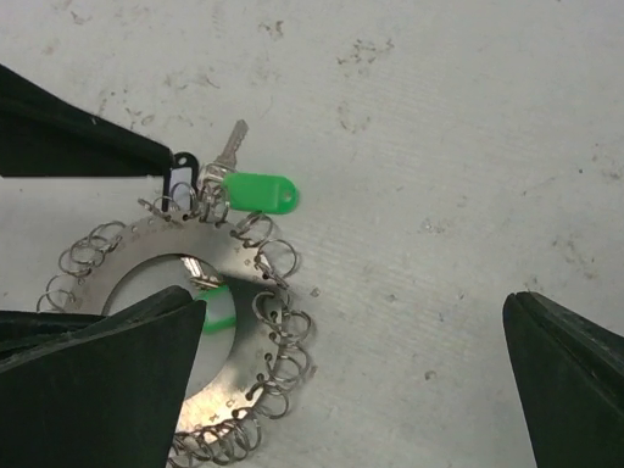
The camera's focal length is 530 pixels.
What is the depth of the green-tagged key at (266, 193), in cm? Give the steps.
Real span: about 4.5 cm
Edges: (226, 191), (298, 196)
Span in the image = sqrt((298 - 226)^2 + (196 - 191)^2) = 72 px
Depth = focal length * real span / span in the image = 530 * 4.5 / 72 = 33.1 cm
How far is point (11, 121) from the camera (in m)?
0.169
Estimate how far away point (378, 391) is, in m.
0.279
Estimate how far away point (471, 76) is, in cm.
32.8
